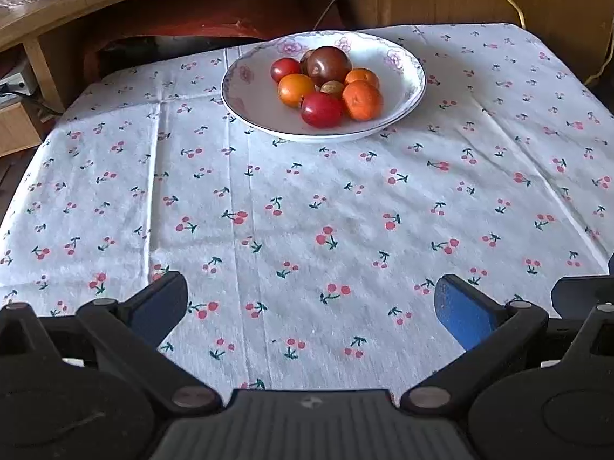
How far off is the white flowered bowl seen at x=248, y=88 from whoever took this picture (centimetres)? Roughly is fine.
38 centimetres.
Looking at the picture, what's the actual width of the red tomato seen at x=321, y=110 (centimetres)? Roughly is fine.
Probably around 4 centimetres.
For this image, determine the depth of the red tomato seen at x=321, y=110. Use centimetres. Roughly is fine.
The camera is 32 centimetres from the red tomato seen at x=321, y=110.
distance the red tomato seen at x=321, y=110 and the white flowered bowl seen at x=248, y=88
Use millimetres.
91 millimetres
